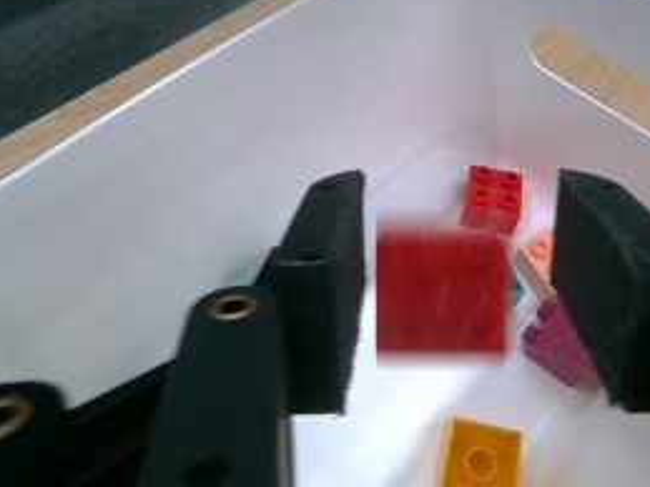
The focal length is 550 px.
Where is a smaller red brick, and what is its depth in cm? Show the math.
Pixel: (490, 194)
Edges: (464, 194), (521, 205)
Size in pixels = √((521 - 464)² + (205 - 194)²) = 58 px
Actual size ≈ 3.2 cm
Depth = focal length · actual size / size in pixels = 550 · 3.2 / 58 = 30.3 cm
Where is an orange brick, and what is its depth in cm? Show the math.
Pixel: (480, 453)
Edges: (445, 451), (520, 451)
Size in pixels = 520 - 445 = 75 px
Actual size ≈ 3.2 cm
Depth = focal length · actual size / size in pixels = 550 · 3.2 / 75 = 23.5 cm
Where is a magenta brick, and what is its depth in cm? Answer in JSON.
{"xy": [558, 340], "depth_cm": 25.7}
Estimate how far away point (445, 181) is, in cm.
33.2
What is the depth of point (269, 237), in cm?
27.5
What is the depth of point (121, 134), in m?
0.170
